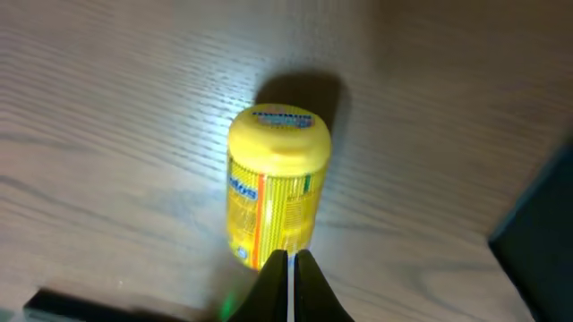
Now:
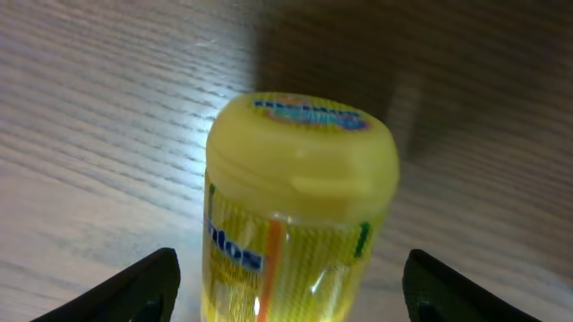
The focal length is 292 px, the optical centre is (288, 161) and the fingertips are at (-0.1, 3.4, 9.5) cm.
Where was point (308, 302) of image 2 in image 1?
[279, 217]
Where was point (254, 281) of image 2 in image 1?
[253, 205]
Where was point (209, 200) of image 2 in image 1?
[230, 165]
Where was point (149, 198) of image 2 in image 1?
[190, 168]
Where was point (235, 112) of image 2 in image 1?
[242, 118]
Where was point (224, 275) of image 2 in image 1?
[238, 204]
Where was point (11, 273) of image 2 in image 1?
[99, 221]
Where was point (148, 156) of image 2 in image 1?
[188, 141]
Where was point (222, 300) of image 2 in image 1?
[238, 218]
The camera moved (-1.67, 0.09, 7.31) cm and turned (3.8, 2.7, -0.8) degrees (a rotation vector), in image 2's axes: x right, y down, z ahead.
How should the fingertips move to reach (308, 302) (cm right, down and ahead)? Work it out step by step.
Match in image 1: (279, 217)
Lens distortion: small
Corrected for the turn = (279, 217) rotated by (-3.8, -2.7, 0.8) degrees = (264, 237)
Shift in y = 237 - 302 = -65 px
Pixels from centre = 237 - 161 = 76 px
Depth = (focal length × move down - pixels from centre × move ahead) / shift = (292 × 0.09 - 76 × 7.31) / (-65) = (26.28 - 555.56) / (-65) = -529.28 / (-65) = 8.1 cm
Right of the camera = (x - centre x) × depth / focal length = (308 - 288) × 8.1 / 292 = 0.6 cm
Down from the camera = (y - centre y) × depth / focal length = (302 - 161) × 8.1 / 292 = 3.9 cm
Offset = (right, down, depth) - fingertips = (0.6, 3.9, 8.1) - (-0.1, 3.4, 9.5) = (0.7, 0.5, -1.4) cm
Between the fingers? yes
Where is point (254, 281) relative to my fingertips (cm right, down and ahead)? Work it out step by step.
Match in image 1: (253, 205)
Lens distortion: small
Corrected for the turn = (253, 205) rotated by (-3.8, -2.7, 0.8) degrees = (238, 225)
Shift in y = 225 - 281 = -56 px
Pixels from centre = 225 - 161 = 64 px
Depth = (focal length × move down - pixels from centre × move ahead) / shift = (292 × 0.09 - 64 × 7.31) / (-56) = (26.28 - 467.84) / (-56) = -441.56 / (-56) = 7.9 cm
Right of the camera = (x - centre x) × depth / focal length = (254 - 288) × 7.9 / 292 = -0.9 cm
Down from the camera = (y - centre y) × depth / focal length = (281 - 161) × 7.9 / 292 = 3.2 cm
Offset = (right, down, depth) - fingertips = (-0.9, 3.2, 7.9) - (-0.1, 3.4, 9.5) = (-0.8, -0.2, -1.6) cm
Between the fingers? yes
